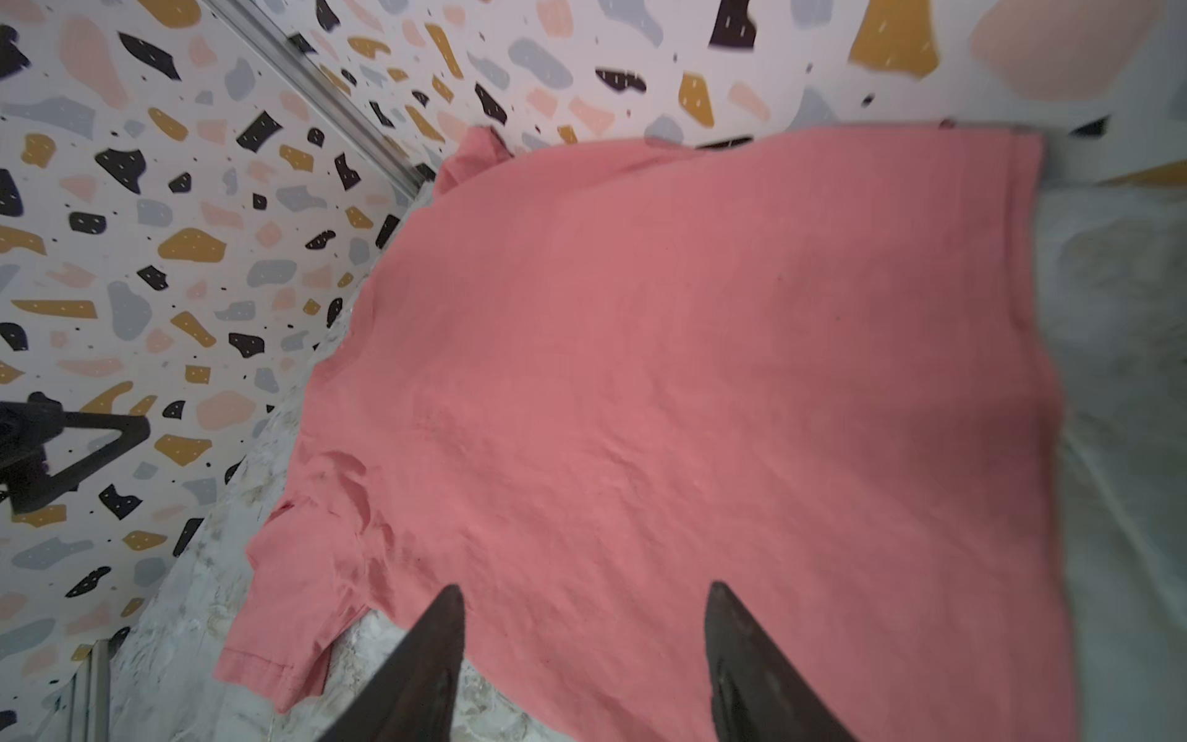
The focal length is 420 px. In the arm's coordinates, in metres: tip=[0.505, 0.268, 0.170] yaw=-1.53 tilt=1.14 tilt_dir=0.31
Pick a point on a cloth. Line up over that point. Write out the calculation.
Cloth: at (677, 369)
Going straight down, the gripper lands at: (730, 637)
Gap right in the image ≈ -0.004 m
Gap up in the image ≈ 0.140 m
Image right, in the arm's axes = (cos(yaw), sin(yaw)) = (cos(-1.53), sin(-1.53)) = (0.041, -0.999)
Image up, in the arm's axes = (-sin(yaw), cos(yaw)) = (0.999, 0.041)
Move = gap right × image right + gap up × image up = -0.004 × (0.041, -0.999) + 0.140 × (0.999, 0.041) = (0.140, 0.010) m
New position = tip + move = (0.505, 0.268) + (0.140, 0.010) = (0.645, 0.278) m
Distance to move = √(0.140² + 0.010²) = 0.140 m
Already lined up (within 0.02 m)? 0.140 ≥ 0.02, so no
